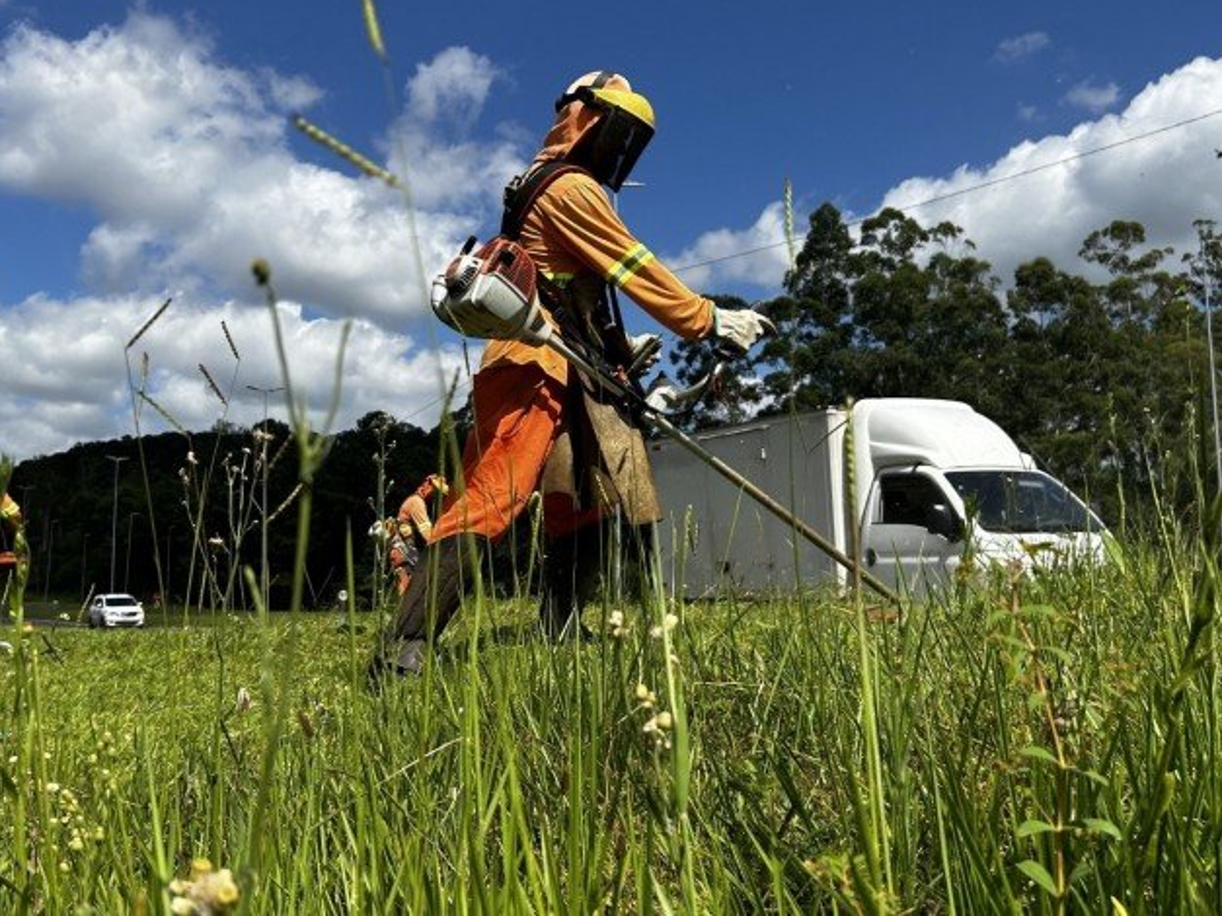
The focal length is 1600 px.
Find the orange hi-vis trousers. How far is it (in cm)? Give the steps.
Pixel: (509, 457)
Edge pixels: (494, 538), (527, 365)
Apparent size = √((527 - 494)² + (538 - 365)²) = 176 px
Actual size ≈ 52.9 cm
Depth = focal length · actual size / apparent size = 1600 · 52.9 / 176 = 480.9 cm
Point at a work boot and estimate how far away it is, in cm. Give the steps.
Pixel: (423, 609)
Edge pixels: (375, 681), (464, 534)
Apparent size = √((464 - 375)² + (681 - 534)²) = 172 px
Actual size ≈ 49.9 cm
Depth = focal length · actual size / apparent size = 1600 · 49.9 / 172 = 464.2 cm
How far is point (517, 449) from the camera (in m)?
4.79
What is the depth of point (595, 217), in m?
5.01
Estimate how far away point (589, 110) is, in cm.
535.6
